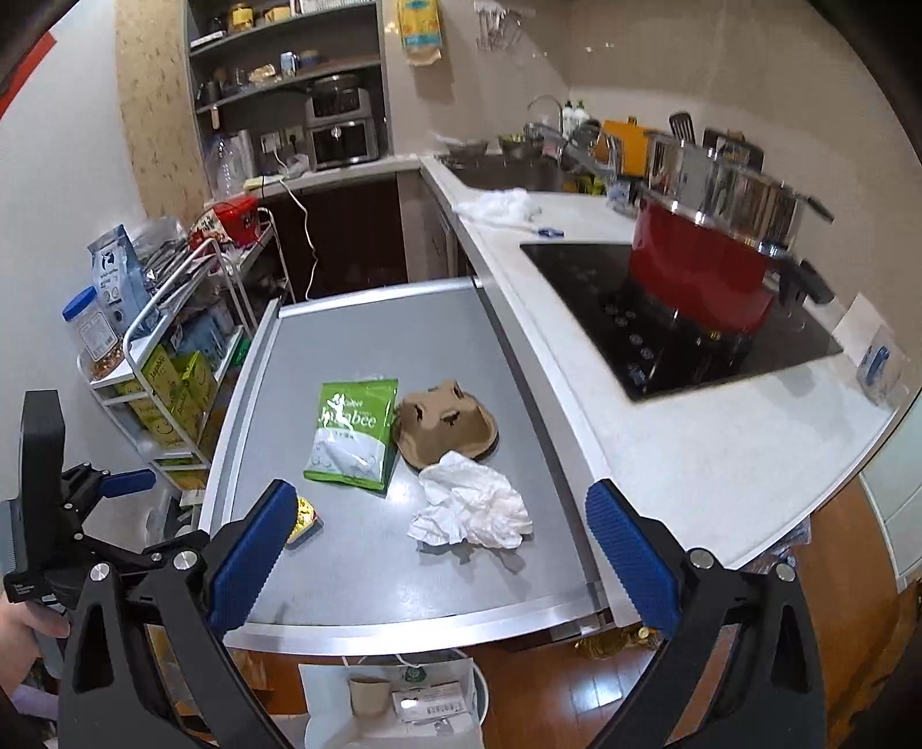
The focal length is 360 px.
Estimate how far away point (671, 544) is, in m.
0.070
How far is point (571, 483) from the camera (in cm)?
24.3
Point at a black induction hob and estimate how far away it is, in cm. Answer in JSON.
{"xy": [657, 352], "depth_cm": 28.3}
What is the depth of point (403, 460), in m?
0.367
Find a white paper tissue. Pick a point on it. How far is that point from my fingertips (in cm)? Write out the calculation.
Where the fingertips would meet: pixel (446, 486), depth ≈ 12.9 cm
White paper tissue: pixel (472, 500), depth ≈ 29.3 cm
Ahead = object depth − fingertip depth = 29.3 − 12.9 = 16.4 cm
Right of the fingertips ≈ 2.3 cm
Down from the fingertips ≈ 5.9 cm
Total distance = √(ahead² + right² + down²) = √(16.4² + 2.3² + 5.9²) = 17.6 cm
